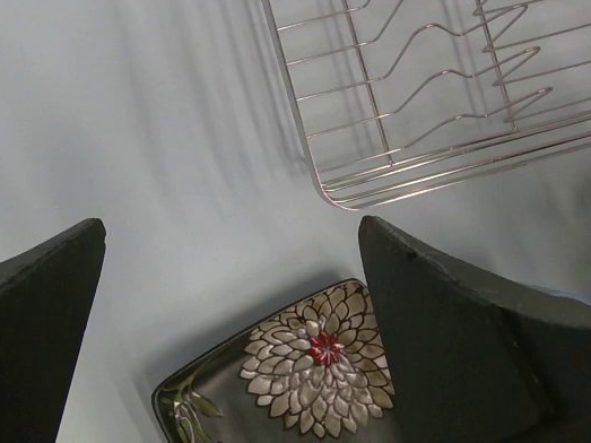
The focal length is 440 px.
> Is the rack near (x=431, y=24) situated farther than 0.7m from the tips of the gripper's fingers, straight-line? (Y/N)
N
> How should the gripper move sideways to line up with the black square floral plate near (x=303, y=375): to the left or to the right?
right
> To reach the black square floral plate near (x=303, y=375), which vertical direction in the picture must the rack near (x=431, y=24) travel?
down
